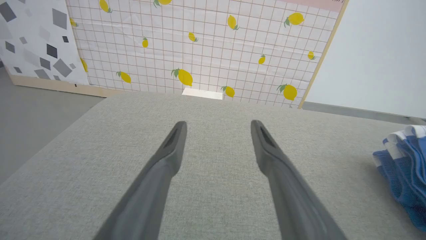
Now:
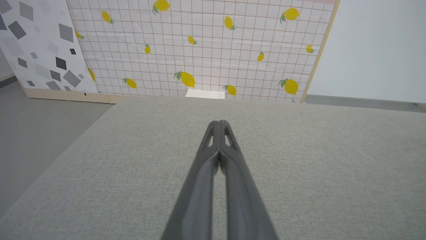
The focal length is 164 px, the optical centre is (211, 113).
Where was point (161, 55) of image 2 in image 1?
[159, 50]
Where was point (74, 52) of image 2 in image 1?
[66, 40]
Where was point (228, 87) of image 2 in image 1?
[226, 89]
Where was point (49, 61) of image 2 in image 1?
[39, 48]
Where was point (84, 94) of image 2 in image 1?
[75, 85]
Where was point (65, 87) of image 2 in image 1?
[54, 76]
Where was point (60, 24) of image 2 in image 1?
[53, 10]
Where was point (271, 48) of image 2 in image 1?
[273, 52]
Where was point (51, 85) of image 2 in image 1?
[40, 73]
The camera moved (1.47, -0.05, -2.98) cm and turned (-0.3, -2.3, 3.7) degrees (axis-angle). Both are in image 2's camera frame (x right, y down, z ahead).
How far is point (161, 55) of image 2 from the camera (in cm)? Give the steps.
In image 1: (159, 50)
Lens distortion: small
With the camera's turn undone = (159, 50) rotated by (0.3, 2.3, -3.7) degrees = (162, 53)
Disparity in y = 53 - 55 = -2 px, too small to triangulate
Depth by eye: about 88.2 cm
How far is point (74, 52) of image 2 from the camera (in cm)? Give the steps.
In image 1: (66, 40)
Lens distortion: too large to triangulate
Depth by eye: about 88.9 cm
